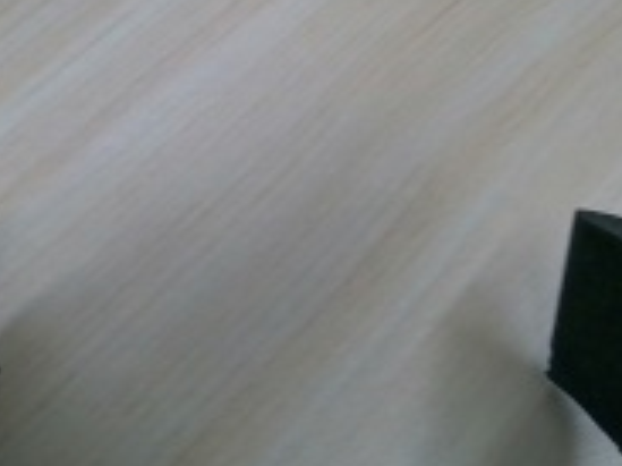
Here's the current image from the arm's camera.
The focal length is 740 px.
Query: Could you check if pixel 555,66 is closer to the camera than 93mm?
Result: No.
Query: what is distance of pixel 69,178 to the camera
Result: 114mm.
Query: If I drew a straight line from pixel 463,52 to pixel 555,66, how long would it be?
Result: 17mm.
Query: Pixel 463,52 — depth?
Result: 137mm.
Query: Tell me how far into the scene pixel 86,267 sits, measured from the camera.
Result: 108mm.
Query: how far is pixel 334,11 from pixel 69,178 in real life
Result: 58mm.
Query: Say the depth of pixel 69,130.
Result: 117mm.
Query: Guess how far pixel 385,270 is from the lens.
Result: 115mm.
